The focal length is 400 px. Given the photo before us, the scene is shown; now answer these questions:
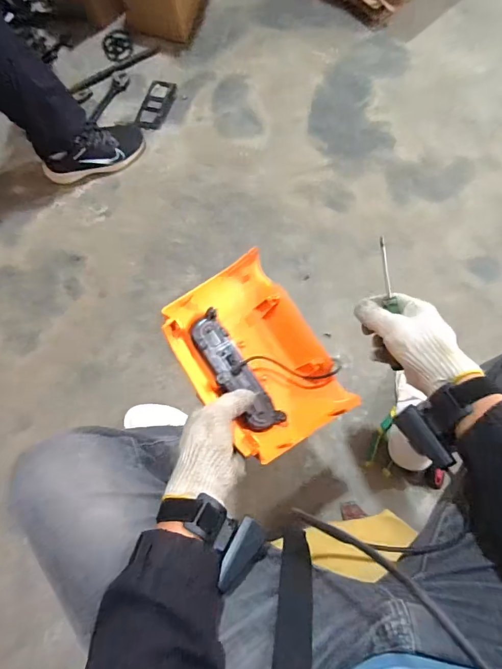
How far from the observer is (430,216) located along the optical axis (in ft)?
3.00

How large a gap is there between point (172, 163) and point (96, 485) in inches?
33.60

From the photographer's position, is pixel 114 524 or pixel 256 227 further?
pixel 256 227

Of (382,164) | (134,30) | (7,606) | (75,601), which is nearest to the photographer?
(75,601)

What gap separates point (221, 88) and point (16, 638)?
137.8cm

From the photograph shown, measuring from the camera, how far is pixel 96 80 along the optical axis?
3.512 ft

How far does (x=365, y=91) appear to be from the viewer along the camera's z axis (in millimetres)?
1051

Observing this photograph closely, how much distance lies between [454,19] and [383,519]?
132.2 centimetres

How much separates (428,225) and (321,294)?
11.55 inches

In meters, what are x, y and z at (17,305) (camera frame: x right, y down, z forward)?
(-0.561, -0.070, 0.949)

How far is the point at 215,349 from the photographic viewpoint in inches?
19.25

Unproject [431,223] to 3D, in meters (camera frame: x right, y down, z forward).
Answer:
(0.417, -0.256, 0.913)

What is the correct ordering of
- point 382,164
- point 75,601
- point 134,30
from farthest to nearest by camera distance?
point 134,30 > point 382,164 > point 75,601

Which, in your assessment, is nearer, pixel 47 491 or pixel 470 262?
pixel 47 491

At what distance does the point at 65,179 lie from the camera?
99.5 centimetres

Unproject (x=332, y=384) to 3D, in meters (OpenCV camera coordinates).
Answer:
(0.114, 0.069, 0.550)

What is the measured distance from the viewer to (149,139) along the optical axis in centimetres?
102.4

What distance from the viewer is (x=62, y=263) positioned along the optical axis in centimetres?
97.5

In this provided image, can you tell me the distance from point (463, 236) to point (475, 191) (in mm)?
115

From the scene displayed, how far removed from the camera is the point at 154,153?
1.02 meters

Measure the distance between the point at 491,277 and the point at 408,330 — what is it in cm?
65.3

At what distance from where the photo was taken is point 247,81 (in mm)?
1078

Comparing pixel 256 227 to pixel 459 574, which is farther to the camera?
pixel 256 227
